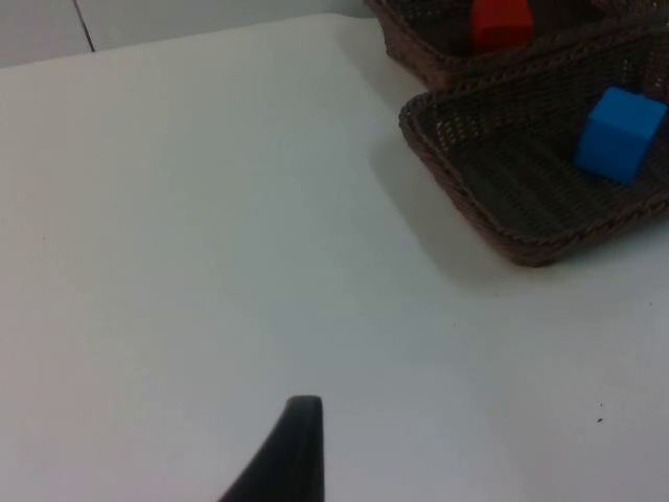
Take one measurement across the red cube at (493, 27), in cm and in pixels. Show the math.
Actual size ≈ 5.5 cm
Edges: (471, 27), (532, 27)
Size in the image = 532 − 471 = 61 px
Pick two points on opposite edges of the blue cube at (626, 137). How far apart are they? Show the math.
Actual size ≈ 4.8 cm
Edges: (588, 122), (648, 146)
Size in the image = √((648 − 588)² + (146 − 122)²) = 65 px
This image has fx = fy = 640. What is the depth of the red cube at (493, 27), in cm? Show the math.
Distance from the camera = focal length × actual size ÷ size in the image = 640 × 5.5 ÷ 61 = 57.7 cm
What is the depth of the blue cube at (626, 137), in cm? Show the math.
Distance from the camera = focal length × actual size ÷ size in the image = 640 × 4.8 ÷ 65 = 47.3 cm
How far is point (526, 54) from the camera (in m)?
0.562
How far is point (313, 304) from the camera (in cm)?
48.6
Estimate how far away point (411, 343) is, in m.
0.461
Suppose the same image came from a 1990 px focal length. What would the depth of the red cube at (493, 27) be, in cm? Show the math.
Distance from the camera = focal length × actual size ÷ size in the image = 1990 × 5.5 ÷ 61 = 179.4 cm
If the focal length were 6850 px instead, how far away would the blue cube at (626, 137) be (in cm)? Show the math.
Distance from the camera = focal length × actual size ÷ size in the image = 6850 × 4.8 ÷ 65 = 505.8 cm
